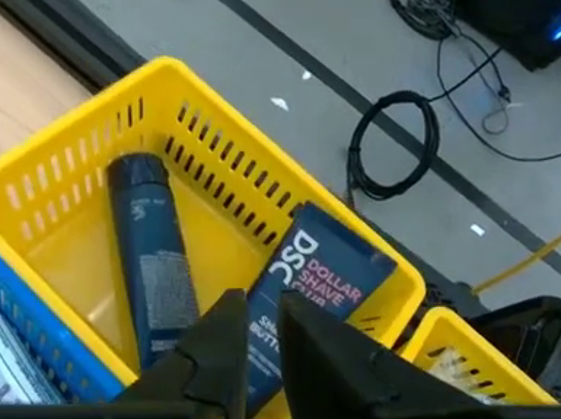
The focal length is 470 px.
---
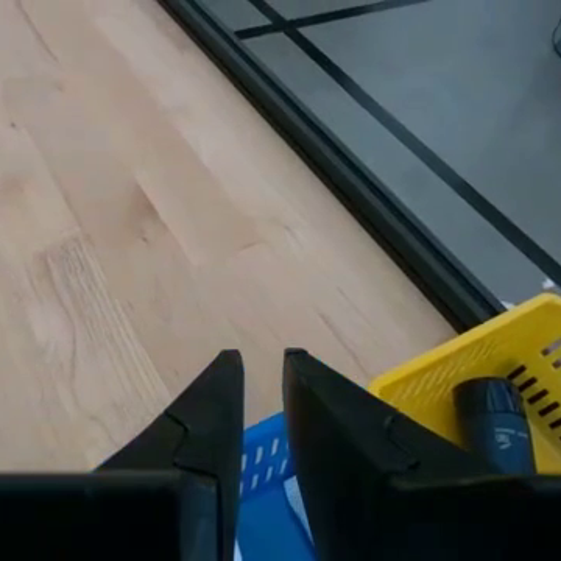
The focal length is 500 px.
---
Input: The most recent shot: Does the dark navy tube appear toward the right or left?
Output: right
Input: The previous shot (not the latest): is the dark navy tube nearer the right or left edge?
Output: left
